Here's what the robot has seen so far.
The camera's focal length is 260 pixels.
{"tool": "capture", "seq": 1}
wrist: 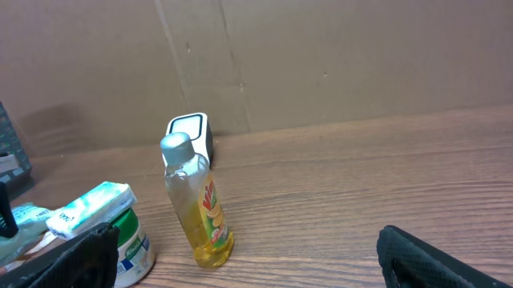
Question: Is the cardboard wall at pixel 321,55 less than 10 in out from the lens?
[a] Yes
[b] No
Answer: [b]

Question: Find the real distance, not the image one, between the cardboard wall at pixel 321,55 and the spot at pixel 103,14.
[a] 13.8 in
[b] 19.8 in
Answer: [b]

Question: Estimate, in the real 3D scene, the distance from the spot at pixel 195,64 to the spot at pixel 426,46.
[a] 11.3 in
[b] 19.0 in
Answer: [b]

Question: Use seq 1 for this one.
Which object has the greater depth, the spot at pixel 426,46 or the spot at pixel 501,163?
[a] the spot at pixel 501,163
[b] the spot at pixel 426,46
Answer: [b]

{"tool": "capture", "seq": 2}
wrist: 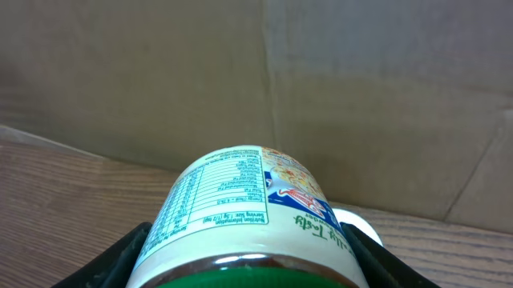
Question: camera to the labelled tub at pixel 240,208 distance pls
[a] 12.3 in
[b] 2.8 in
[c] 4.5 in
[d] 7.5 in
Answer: [b]

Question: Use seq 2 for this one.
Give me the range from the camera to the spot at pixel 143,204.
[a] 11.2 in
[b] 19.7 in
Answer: [a]

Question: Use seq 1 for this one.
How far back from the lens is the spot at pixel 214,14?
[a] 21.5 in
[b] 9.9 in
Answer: [a]

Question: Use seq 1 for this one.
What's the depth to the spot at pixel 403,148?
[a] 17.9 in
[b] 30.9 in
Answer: [a]

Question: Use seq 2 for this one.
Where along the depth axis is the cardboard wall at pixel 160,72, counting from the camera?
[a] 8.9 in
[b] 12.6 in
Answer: [a]

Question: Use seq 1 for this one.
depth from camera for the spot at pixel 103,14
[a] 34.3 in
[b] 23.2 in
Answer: [b]

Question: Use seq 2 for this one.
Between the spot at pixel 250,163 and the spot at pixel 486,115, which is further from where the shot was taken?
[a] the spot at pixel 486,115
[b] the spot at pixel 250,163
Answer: [a]

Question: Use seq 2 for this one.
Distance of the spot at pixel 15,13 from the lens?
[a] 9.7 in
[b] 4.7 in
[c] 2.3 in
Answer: [a]

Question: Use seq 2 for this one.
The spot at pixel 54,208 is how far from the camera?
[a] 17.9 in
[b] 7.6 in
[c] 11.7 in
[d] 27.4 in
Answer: [c]

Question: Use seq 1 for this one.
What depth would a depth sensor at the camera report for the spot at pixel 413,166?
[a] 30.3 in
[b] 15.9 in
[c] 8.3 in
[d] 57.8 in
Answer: [b]

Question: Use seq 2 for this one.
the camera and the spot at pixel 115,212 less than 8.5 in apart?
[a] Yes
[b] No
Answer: [b]

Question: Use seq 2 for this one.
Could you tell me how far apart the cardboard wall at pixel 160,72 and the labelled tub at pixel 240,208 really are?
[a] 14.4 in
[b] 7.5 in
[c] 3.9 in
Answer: [b]

